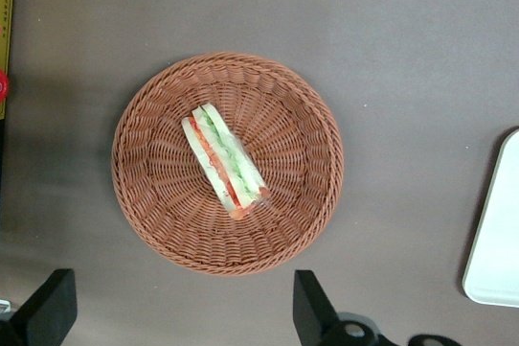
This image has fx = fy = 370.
Query: Would the sandwich take up more room on the table than the basket seen at (282, 120)?
Result: no
Query: If a slot were cut just big enough for the basket seen at (282, 120) to pass through lying flat, could the sandwich also pass through it?
Result: yes
